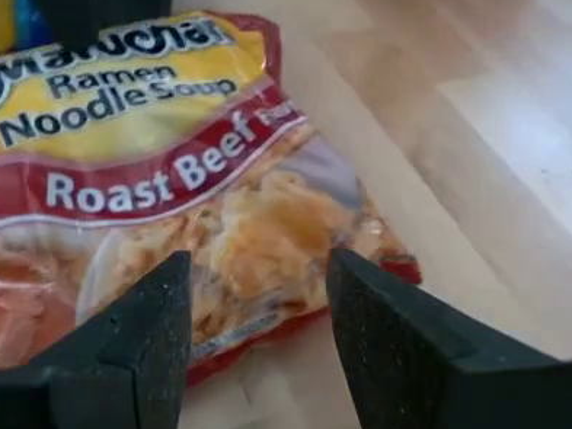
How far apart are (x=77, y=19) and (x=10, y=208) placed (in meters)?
0.06

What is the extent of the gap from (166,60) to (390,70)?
132 mm

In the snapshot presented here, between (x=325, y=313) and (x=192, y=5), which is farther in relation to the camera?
(x=192, y=5)

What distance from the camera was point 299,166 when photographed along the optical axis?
5.18 inches

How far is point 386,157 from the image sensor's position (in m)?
0.19

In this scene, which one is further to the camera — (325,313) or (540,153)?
(540,153)

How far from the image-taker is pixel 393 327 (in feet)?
0.27

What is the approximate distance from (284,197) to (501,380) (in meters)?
0.08

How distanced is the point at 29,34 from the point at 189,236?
0.10 m

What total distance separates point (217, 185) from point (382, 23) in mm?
182

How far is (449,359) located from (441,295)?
0.10m

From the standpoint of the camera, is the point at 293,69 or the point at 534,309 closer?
the point at 534,309

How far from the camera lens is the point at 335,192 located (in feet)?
0.43

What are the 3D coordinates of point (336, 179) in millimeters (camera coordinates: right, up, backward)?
(13, 10, -134)

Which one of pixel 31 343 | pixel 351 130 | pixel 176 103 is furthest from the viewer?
pixel 351 130

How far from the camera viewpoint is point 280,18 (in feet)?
0.79

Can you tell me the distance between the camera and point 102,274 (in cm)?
10.7

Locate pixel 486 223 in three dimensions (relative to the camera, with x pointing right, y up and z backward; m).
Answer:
(0.072, -0.003, -0.185)

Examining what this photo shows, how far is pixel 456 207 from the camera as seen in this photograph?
185mm

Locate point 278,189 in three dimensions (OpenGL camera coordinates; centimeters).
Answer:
(-0.2, 0.7, -12.7)

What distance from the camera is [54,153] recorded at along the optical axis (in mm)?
113

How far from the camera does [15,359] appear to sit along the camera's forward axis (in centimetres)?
9.9

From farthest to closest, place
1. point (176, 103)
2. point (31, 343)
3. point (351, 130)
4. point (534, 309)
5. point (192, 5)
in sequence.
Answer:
point (192, 5), point (351, 130), point (534, 309), point (176, 103), point (31, 343)
